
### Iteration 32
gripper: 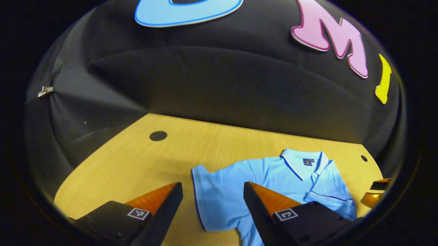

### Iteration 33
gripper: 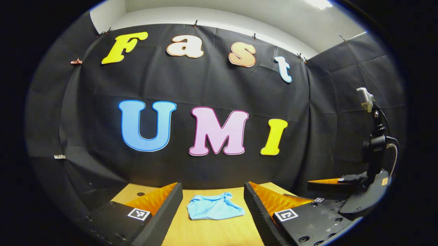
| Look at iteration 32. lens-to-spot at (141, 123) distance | 0.371 m |
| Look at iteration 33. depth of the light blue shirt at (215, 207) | 0.571 m |
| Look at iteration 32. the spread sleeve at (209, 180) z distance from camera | 0.218 m |
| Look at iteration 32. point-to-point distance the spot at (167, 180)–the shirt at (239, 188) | 0.138 m |
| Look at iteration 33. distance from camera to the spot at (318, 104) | 0.865 m |
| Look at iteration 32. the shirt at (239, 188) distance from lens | 0.214 m |
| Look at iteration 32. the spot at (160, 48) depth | 0.248 m |
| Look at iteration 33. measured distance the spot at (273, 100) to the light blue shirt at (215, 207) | 0.882 m |
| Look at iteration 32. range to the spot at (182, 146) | 0.305 m |
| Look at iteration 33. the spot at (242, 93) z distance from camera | 0.824 m |
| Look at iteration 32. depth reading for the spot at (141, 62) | 0.272 m |
